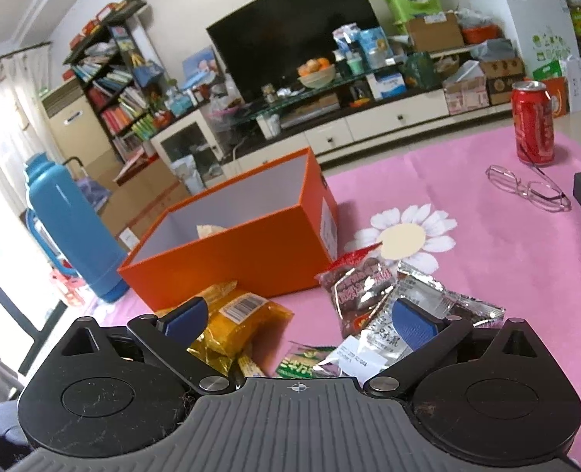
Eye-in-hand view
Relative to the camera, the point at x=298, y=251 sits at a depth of 291 millimeters.
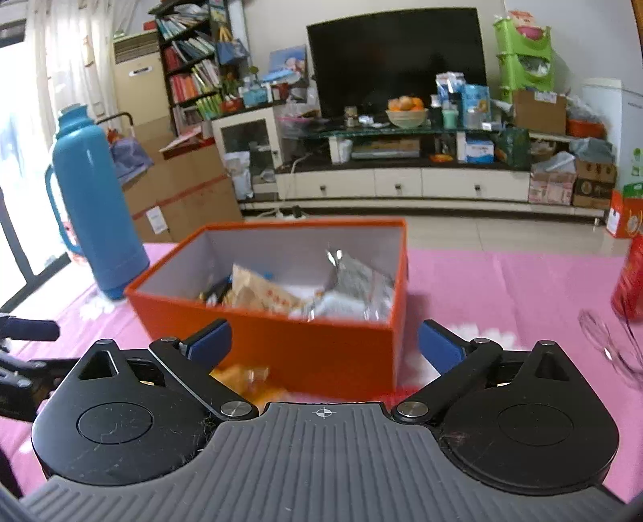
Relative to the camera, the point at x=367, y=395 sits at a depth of 240 millimeters.
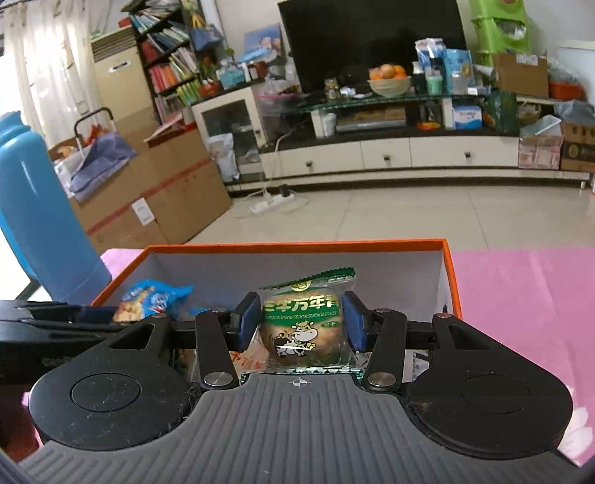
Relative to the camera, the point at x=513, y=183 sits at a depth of 1120 millimeters.
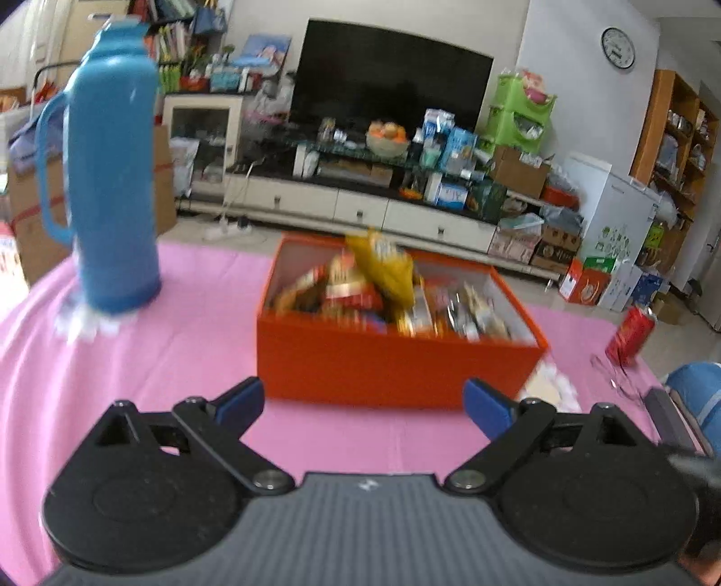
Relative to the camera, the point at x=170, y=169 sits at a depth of 1311 millimeters.
